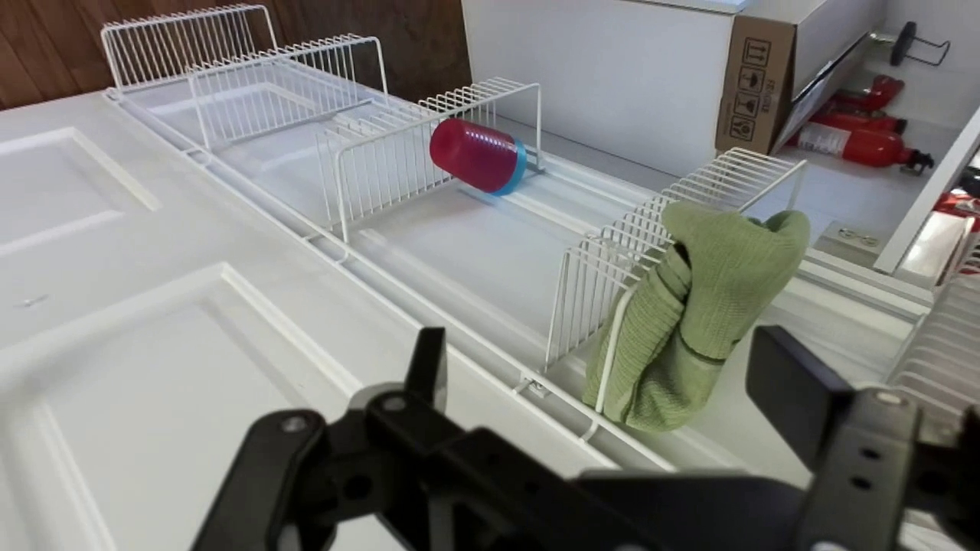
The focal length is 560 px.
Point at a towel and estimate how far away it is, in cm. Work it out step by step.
Position in the image: (723, 272)
Endpoints: (638, 283), (744, 334)
Span in the image = √((744 − 638)² + (334 − 283)²) = 118 px
Real span ≈ 6.4 cm
Distance from the camera = focal length × real span ÷ span in the image = 560 × 6.4 ÷ 118 = 30.4 cm
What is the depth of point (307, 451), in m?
0.099
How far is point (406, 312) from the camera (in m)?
0.509
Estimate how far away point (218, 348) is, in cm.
48.1
